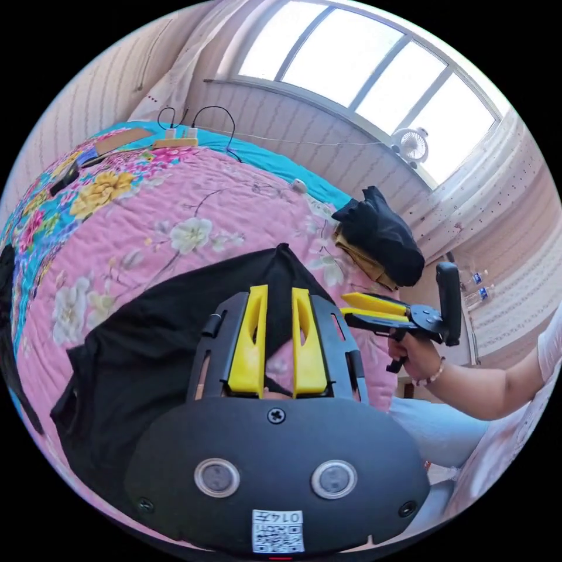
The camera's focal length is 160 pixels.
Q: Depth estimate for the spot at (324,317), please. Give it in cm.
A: approximately 9.4 cm
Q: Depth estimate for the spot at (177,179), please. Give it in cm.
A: approximately 36.5 cm
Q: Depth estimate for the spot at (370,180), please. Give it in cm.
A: approximately 103.0 cm
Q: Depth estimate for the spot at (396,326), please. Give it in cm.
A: approximately 17.2 cm
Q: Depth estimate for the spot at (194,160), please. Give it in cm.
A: approximately 43.6 cm
